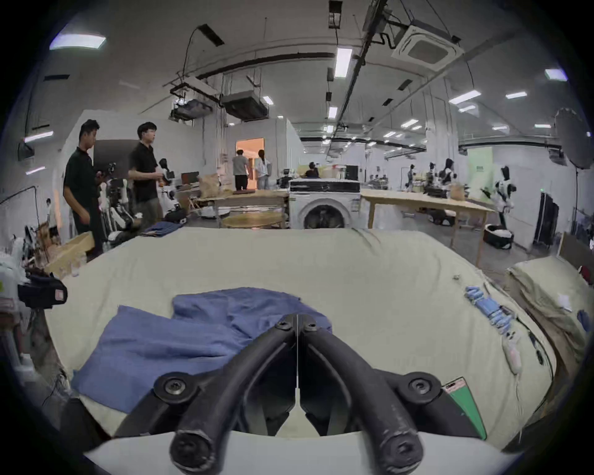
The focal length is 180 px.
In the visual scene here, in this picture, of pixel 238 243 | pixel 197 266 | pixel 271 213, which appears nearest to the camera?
pixel 197 266

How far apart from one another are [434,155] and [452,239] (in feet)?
14.939

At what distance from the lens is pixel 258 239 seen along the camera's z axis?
2.927ft

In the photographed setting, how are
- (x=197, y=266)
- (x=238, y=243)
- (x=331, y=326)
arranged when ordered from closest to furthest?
(x=331, y=326), (x=197, y=266), (x=238, y=243)

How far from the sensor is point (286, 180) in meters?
2.724

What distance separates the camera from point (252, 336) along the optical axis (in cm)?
30.0

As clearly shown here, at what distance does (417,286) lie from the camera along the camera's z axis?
1.479 ft

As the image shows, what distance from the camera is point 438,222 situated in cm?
309.6

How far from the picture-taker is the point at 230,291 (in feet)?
1.448

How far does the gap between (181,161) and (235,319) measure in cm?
610.5

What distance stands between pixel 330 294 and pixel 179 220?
3.864m

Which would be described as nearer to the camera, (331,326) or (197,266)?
(331,326)

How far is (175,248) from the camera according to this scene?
0.759 metres

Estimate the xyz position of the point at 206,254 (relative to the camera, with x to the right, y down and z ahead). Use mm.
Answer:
(-398, 73, 703)

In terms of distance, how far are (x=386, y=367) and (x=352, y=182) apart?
1.313 metres

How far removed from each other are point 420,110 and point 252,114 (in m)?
6.417

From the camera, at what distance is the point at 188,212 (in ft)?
13.410

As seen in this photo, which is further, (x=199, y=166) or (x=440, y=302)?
(x=199, y=166)

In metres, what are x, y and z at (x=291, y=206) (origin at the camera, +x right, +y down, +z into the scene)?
(-0.048, -0.256, 1.435)

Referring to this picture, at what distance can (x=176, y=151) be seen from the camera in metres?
4.269

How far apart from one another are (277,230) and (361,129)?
833.1cm

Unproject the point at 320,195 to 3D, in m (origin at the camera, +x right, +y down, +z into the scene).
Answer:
(0.190, -0.338, 1.366)
